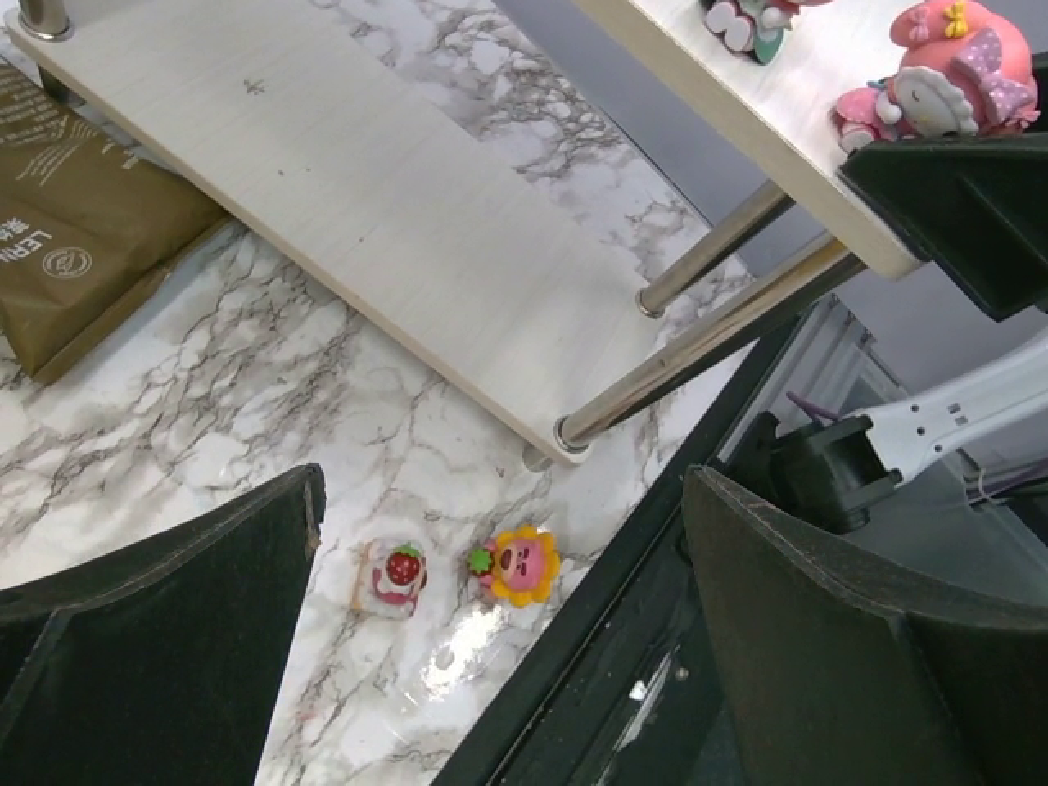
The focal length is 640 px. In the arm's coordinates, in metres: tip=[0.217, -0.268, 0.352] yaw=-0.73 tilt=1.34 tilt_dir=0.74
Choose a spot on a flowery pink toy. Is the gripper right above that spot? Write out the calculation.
Flowery pink toy: at (962, 82)
Where the gripper would land: (314, 628)
Offset right in the picture ~ 0.138 m
Offset up in the picture ~ 0.138 m
Picture right, in the arm's axes = (cos(yaw), sin(yaw)) = (cos(-0.73), sin(-0.73)) = (0.745, -0.667)
Picture up, in the arm's axes = (-sin(yaw), cos(yaw)) = (0.667, 0.745)
Move = offset right * picture right + offset up * picture up = 0.138 * (0.745, -0.667) + 0.138 * (0.667, 0.745) = (0.195, 0.011) m
New position = tip + move = (0.217, -0.268) + (0.195, 0.011) = (0.412, -0.257) m
Distance to move = sqrt(0.195**2 + 0.011**2) = 0.195 m
Lined up (within 0.02 m)? 0.195 >= 0.02, so no
